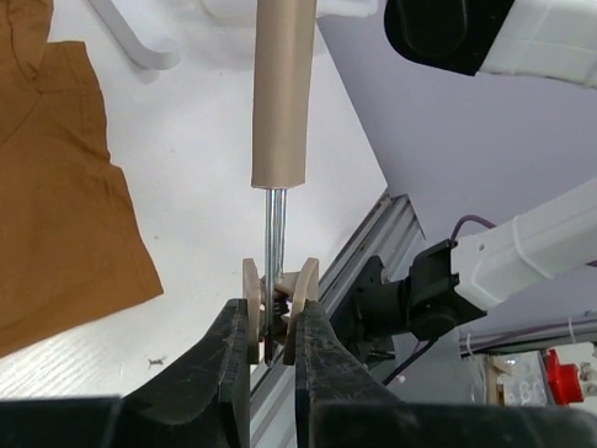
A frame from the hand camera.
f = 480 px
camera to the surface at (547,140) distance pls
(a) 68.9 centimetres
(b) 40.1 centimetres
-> a
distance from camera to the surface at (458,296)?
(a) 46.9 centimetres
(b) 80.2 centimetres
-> a
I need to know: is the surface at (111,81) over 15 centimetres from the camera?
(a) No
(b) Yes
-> b
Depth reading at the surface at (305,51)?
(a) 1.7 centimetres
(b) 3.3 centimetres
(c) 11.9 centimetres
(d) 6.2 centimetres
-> c
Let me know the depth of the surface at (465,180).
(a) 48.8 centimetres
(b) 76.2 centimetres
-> b
